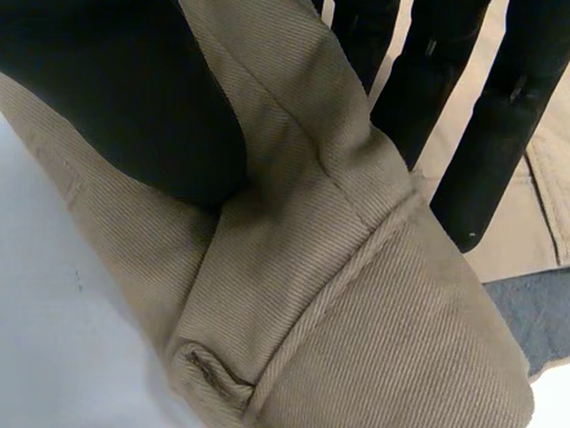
**Is the camera more than 200mm away from the spot at (467, 193)?**
no

**Tell me the distance from the viewpoint to the spot at (485, 176). [mm]**
128

**Range to the spot at (23, 157)? [mm]**
124

**camera to the spot at (67, 418) distance pls
[mm]**
110

